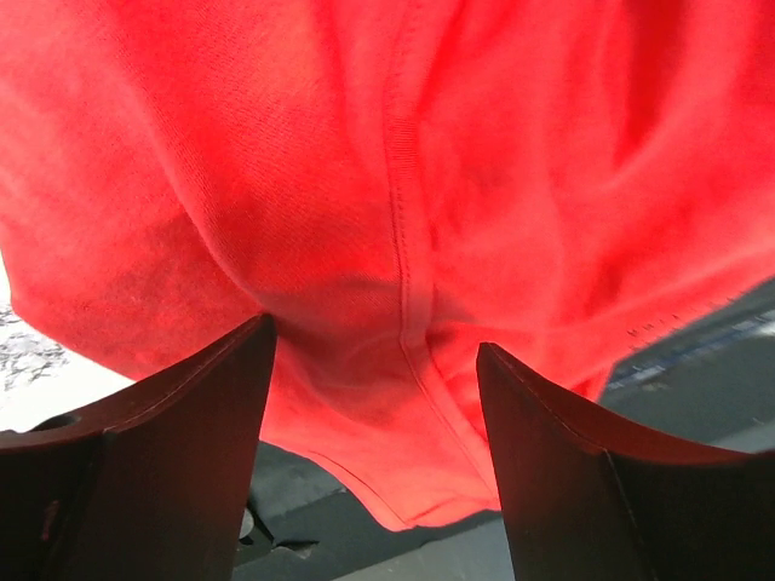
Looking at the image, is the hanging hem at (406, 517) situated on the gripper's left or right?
right
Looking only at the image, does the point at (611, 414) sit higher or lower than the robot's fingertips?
lower
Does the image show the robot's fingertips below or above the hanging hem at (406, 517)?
above
